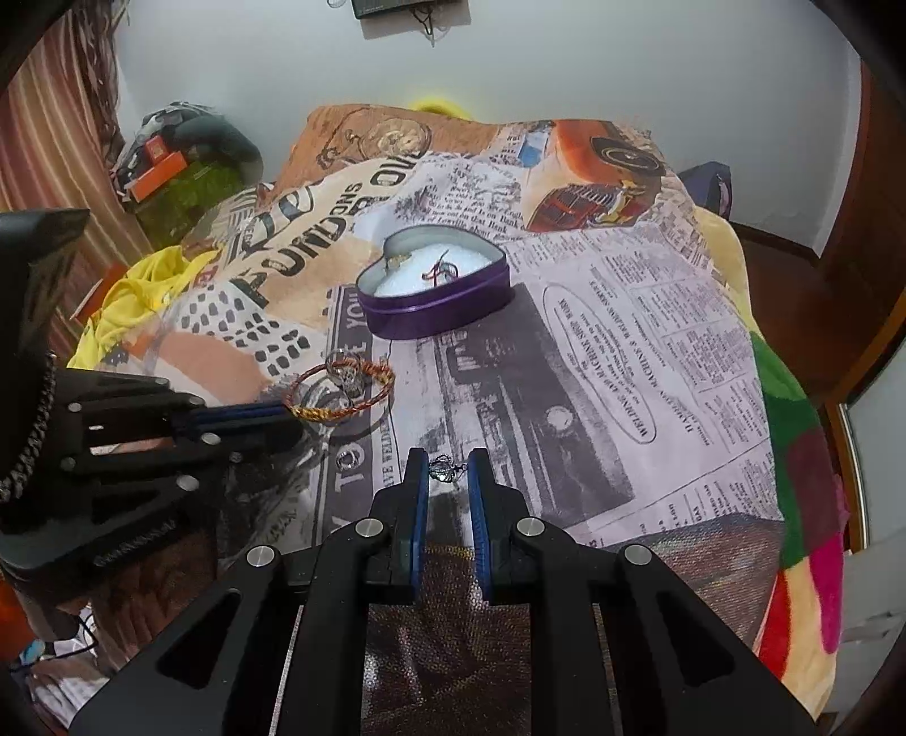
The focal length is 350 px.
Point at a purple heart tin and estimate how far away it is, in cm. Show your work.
Pixel: (451, 305)
Endpoints: (359, 299), (505, 256)
Span in the image = √((505 - 359)² + (299 - 256)²) = 152 px
Actual span ≈ 9.7 cm
Distance = focal length · actual span / span in the image = 350 · 9.7 / 152 = 22.3 cm
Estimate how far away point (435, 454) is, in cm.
15.9
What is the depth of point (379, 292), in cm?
21.7
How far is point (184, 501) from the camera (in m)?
0.076
